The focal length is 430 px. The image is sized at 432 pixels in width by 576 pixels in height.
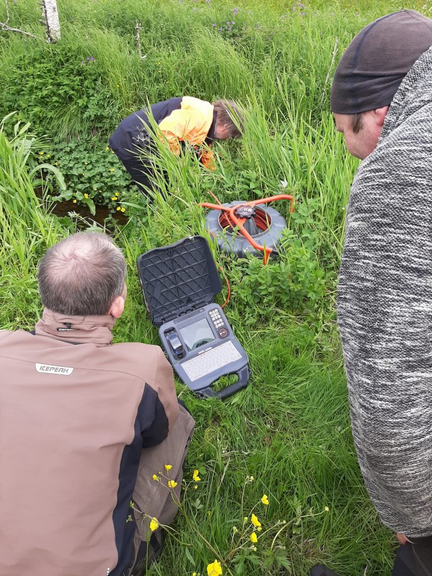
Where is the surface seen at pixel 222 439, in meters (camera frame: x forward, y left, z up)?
(1.97, -0.03, -0.69)

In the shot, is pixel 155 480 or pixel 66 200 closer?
pixel 155 480

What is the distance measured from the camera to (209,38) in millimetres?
5047

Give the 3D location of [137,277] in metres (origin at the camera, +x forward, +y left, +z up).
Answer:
(2.65, 0.48, 0.07)

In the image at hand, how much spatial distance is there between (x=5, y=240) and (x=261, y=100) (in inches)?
90.0

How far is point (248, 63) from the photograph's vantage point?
468 centimetres

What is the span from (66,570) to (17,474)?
0.28 metres

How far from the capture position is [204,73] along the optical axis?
4668 mm

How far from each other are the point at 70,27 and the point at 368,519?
598cm

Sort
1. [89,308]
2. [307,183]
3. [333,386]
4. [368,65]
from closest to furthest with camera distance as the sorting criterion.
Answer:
1. [368,65]
2. [89,308]
3. [333,386]
4. [307,183]

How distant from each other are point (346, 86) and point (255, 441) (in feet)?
4.96

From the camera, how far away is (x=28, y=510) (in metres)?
1.15

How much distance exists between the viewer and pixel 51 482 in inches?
46.0

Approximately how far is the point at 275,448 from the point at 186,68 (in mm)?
4278

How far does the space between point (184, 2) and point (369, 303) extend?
692cm

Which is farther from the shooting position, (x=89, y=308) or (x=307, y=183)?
(x=307, y=183)

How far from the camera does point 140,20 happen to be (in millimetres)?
5688

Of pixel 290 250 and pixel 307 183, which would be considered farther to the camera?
pixel 307 183

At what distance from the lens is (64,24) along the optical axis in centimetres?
554

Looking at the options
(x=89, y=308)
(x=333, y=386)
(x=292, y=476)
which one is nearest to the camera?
(x=89, y=308)

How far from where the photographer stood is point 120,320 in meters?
2.47

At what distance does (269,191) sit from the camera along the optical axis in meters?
3.18

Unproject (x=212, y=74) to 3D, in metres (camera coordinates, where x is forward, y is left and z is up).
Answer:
(4.65, 0.04, 2.28)
